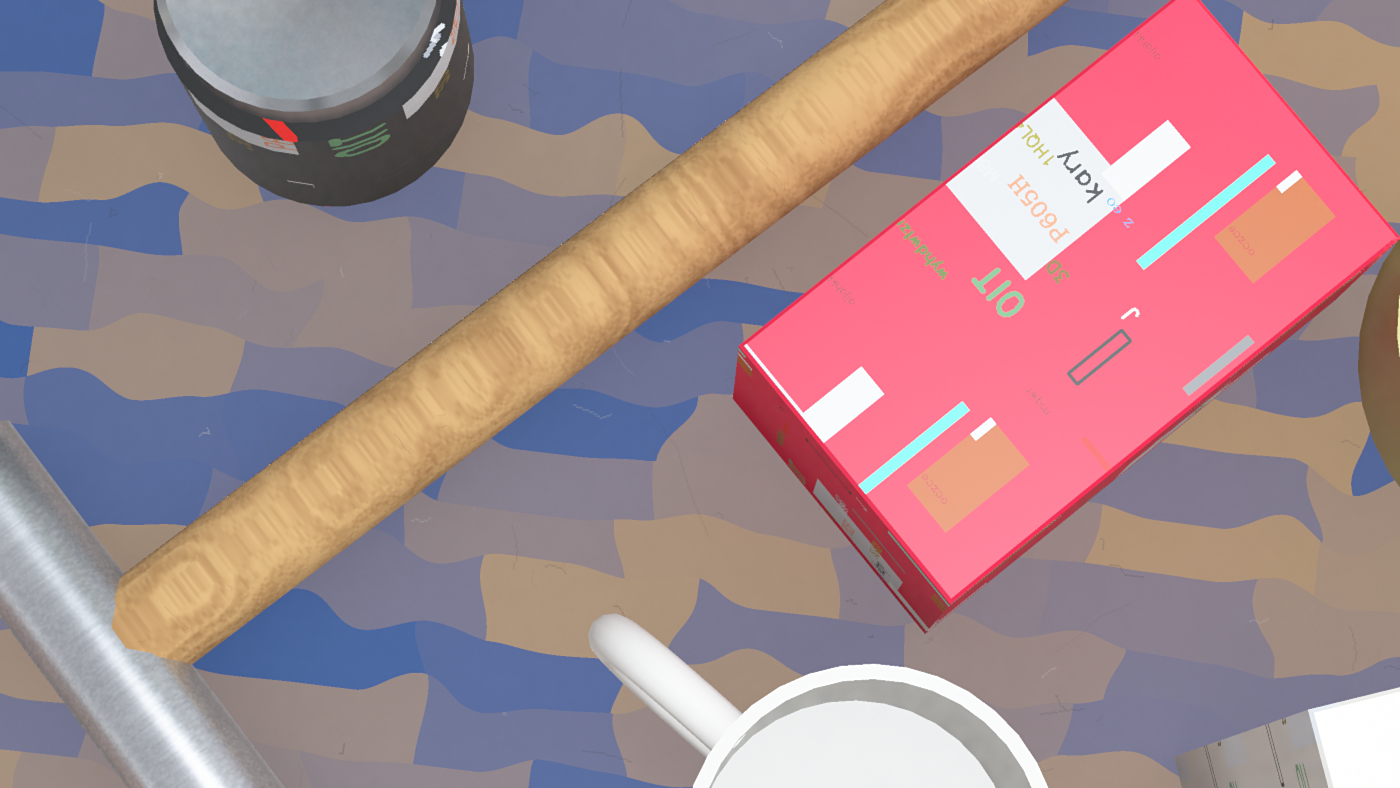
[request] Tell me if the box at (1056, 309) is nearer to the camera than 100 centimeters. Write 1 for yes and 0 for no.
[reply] 1
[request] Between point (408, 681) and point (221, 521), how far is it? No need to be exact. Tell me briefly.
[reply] A straight line from point (221, 521) to point (408, 681) would be 6 centimeters long.
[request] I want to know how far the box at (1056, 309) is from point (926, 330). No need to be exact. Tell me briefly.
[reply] The segment joining the box at (1056, 309) and point (926, 330) has a length of 3 centimeters.
